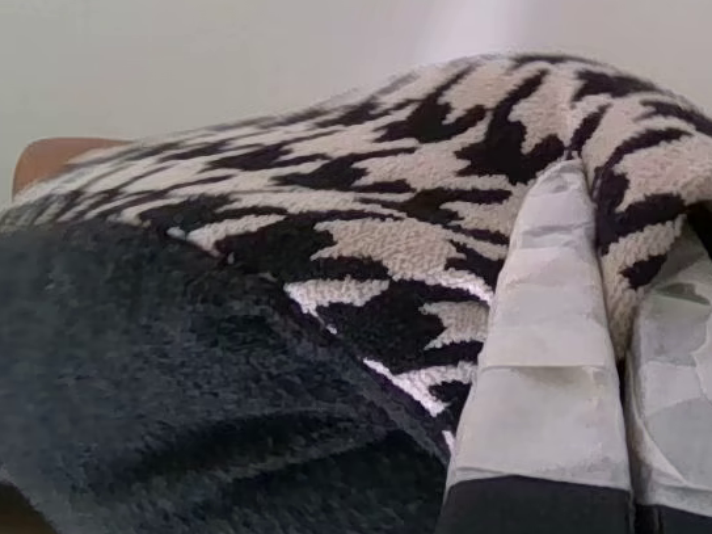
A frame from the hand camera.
Input: Between the point at (618,30) and the point at (533,7), how far is it, in millimeters? Tell me briefly.
Output: About 105 mm.
Input: Could you estimate how far the point at (161,104) is from the camera, in millimeters? Tell me briefly.
Output: Looks like 611 mm.
Input: Out of the point at (618,30) and the point at (533,7), which one is the farther away? Answer in a sentence.
Output: The point at (533,7) is more distant.
